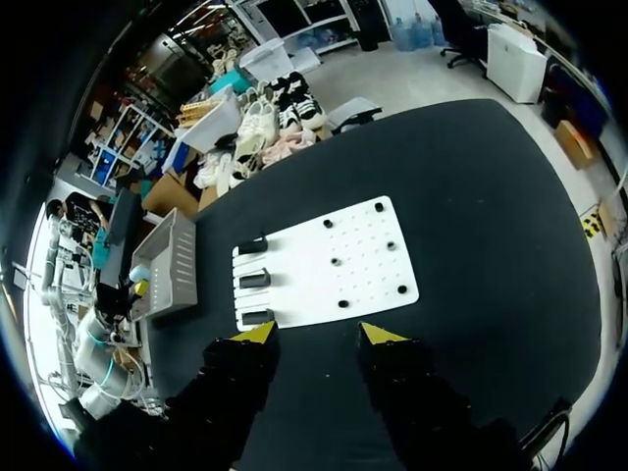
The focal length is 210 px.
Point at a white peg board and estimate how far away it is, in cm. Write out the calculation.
Pixel: (308, 287)
Opposite edges: (305, 223), (331, 320)
Span in the image = √((331 − 305)² + (320 − 223)²) = 100 px
Real span ≈ 15.5 cm
Distance = focal length × real span ÷ span in the image = 210 × 15.5 ÷ 100 = 32.5 cm
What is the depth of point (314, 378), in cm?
26.6
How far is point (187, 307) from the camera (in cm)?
41.7
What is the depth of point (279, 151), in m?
0.681
